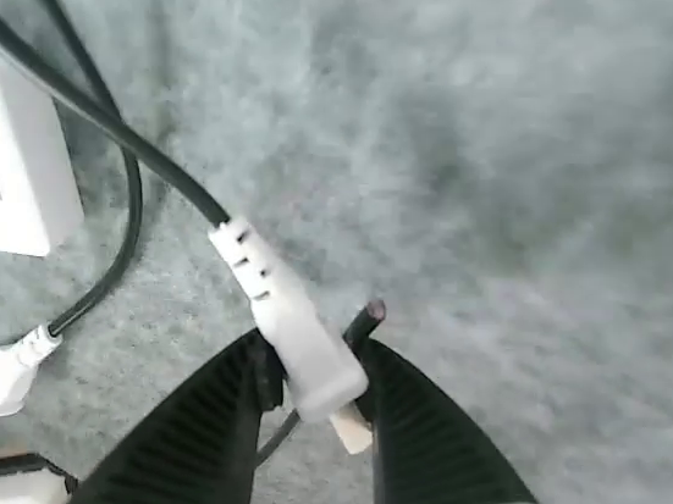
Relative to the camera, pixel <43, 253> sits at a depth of 14.8 centimetres.
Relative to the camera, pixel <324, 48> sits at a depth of 12.9 centimetres.
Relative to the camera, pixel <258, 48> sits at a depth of 13.1 centimetres.
